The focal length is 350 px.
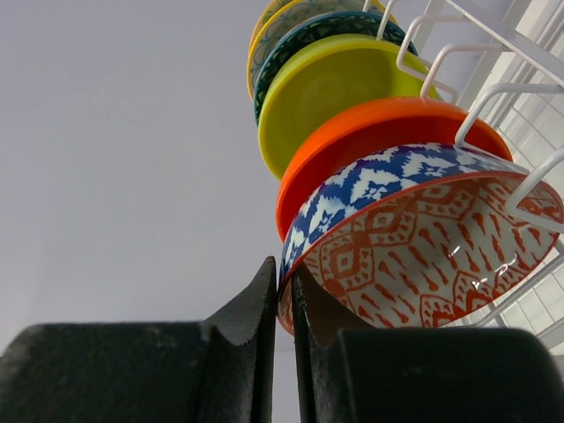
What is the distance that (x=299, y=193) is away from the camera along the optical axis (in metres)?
0.166

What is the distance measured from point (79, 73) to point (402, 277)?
0.502 m

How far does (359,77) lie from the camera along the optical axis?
0.769 feet

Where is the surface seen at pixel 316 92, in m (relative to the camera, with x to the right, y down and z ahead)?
(0.019, -0.086, 0.237)

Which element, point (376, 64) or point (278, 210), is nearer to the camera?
point (278, 210)

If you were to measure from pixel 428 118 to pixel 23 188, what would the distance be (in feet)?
2.223

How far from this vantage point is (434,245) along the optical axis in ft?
0.608

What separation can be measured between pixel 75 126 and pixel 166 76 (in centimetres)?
16.9

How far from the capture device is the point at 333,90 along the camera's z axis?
23.9 centimetres

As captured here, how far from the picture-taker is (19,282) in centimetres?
76.3

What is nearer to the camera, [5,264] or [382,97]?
[382,97]

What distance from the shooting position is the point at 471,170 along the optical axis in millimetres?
108

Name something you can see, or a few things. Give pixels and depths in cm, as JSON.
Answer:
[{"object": "cream-yellow bowl", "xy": [264, 31], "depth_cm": 25.5}, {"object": "lime-green bowl", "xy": [326, 88], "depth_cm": 23.7}, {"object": "dark blue patterned bowl", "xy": [308, 31], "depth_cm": 21.8}, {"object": "orange bowl", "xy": [370, 132], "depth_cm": 14.5}]

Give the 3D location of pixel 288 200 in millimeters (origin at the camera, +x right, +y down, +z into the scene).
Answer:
(0, -8, 169)

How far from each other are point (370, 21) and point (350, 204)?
0.166 meters

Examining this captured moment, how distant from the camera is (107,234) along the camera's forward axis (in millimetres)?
682

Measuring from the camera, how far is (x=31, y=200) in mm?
605
